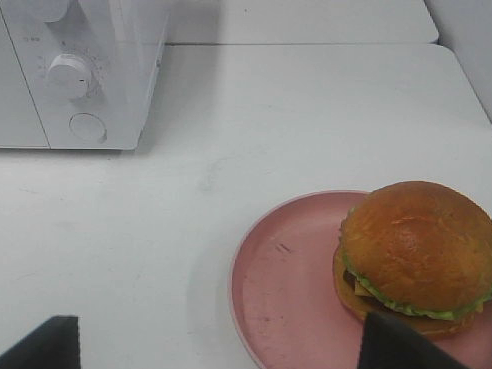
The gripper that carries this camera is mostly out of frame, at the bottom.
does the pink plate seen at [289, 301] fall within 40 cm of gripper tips yes
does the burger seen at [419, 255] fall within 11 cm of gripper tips no
